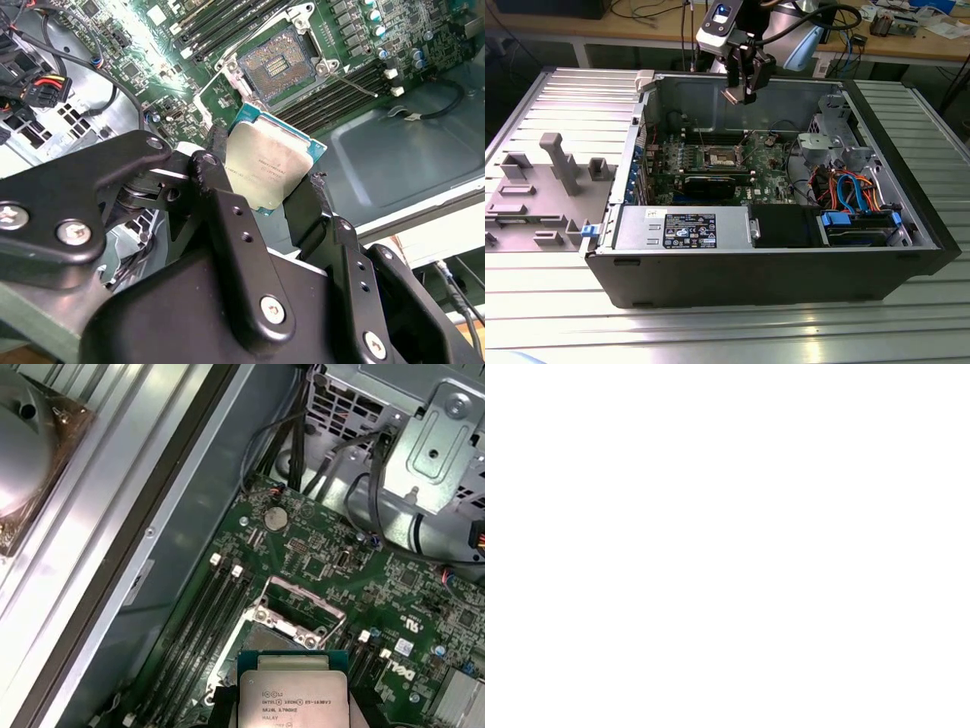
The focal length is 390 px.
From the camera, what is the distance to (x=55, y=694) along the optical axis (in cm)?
18.3

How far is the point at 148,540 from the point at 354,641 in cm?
20.1

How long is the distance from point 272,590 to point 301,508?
74 millimetres

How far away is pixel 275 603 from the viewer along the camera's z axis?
1.065 feet

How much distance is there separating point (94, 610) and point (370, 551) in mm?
225

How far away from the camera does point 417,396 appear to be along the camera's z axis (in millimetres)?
248

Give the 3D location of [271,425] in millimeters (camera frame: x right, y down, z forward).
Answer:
(24, -96, 309)

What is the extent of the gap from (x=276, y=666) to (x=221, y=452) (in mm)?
136

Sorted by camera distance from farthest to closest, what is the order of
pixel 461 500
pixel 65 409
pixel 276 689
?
pixel 65 409 > pixel 461 500 > pixel 276 689

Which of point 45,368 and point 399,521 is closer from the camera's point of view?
point 399,521

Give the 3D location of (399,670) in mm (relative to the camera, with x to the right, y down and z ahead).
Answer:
(131, 103, 309)

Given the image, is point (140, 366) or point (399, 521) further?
point (140, 366)

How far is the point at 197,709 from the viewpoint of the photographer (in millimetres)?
322

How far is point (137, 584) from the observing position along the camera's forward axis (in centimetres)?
22.5

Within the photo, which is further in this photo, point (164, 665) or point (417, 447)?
point (164, 665)

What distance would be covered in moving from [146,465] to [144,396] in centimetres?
6.6

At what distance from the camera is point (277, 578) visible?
32.7 cm

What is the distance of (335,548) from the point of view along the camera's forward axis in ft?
1.064

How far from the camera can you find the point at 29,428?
34.4cm

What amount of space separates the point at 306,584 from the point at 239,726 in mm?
192

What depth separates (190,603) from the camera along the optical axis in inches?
12.98

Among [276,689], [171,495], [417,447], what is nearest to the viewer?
[276,689]

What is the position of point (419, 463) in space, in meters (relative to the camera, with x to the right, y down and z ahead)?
(0.115, -0.054, 0.243)
